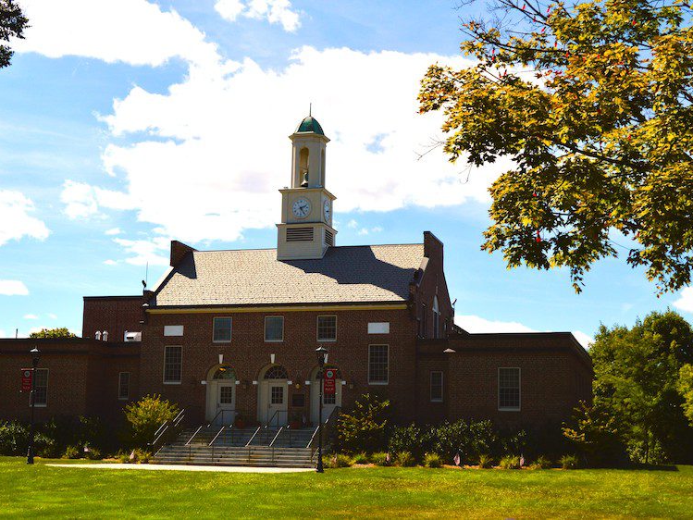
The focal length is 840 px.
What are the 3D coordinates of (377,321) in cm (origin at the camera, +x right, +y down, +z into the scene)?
(163, 319, 4346)

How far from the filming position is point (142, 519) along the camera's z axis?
2071 centimetres

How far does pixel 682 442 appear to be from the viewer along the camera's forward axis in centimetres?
5918

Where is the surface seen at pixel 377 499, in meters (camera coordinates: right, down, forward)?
(0.90, 7.03, 24.63)

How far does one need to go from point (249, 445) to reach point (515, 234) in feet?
78.1

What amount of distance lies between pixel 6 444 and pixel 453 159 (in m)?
32.7

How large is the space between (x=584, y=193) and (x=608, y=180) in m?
0.66

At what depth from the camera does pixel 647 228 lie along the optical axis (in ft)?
59.1

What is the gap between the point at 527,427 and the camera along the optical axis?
37.0 meters

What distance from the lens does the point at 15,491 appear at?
26039 millimetres

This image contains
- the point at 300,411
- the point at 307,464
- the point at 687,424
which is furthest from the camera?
the point at 687,424

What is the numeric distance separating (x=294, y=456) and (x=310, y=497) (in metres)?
13.0

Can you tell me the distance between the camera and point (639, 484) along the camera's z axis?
28.3 m

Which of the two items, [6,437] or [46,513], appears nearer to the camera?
[46,513]

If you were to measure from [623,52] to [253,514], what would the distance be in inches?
550

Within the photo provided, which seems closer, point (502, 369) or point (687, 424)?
point (502, 369)

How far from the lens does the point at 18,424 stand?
4474 cm

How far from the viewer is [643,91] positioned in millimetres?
17216

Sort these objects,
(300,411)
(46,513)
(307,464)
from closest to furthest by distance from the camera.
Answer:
(46,513), (307,464), (300,411)

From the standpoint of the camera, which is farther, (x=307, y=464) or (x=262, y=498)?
(x=307, y=464)

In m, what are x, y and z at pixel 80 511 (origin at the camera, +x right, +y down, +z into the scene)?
(-6.91, 6.54, 21.89)

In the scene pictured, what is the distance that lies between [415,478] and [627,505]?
27.8 ft

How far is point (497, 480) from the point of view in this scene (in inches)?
1154
